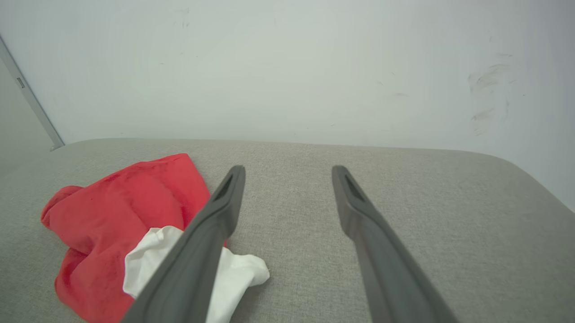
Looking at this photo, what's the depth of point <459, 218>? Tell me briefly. Measured from the camera, point <459, 218> is 27.8 centimetres away.
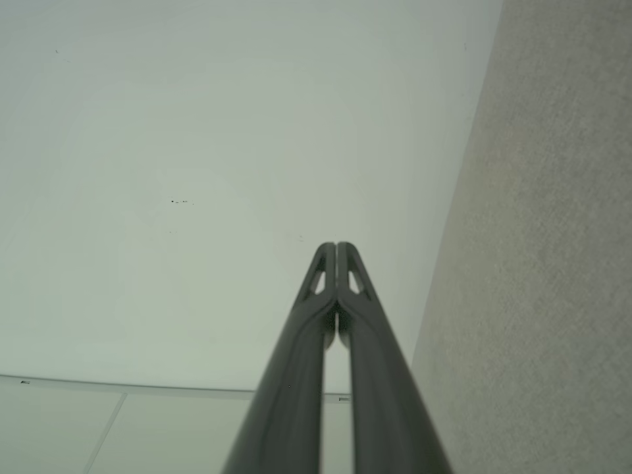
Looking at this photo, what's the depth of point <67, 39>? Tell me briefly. Measured from the camera, point <67, 39> is 51.6 centimetres away.
